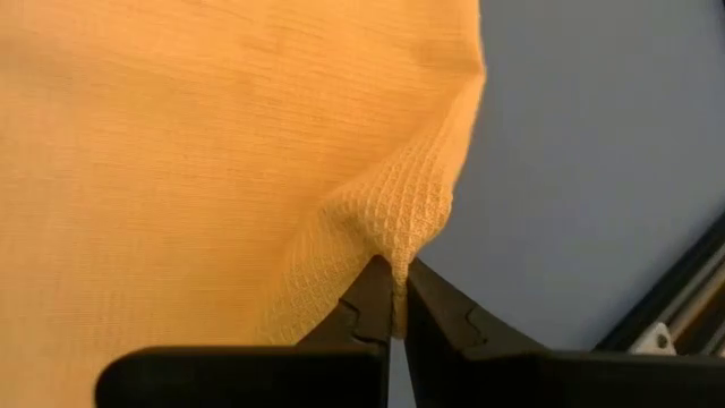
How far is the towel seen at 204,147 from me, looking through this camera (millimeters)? 155 millimeters
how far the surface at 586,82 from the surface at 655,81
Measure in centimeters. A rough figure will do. 9 centimeters
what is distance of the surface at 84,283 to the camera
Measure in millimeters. 139 millimeters
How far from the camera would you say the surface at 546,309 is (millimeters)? 248 millimeters
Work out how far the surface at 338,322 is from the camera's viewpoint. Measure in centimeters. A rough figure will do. 7 centimeters
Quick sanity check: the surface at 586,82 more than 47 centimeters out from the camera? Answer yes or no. no
